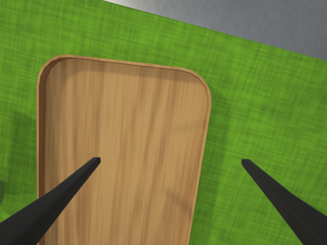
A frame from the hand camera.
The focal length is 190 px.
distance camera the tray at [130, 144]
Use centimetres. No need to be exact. ~18 cm
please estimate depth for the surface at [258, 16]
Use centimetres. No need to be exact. ~100 cm
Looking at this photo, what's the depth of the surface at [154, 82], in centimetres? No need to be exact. ~17 cm
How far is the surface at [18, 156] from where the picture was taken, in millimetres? ~195 mm
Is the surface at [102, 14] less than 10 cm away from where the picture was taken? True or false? false
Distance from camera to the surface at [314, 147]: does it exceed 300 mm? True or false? false
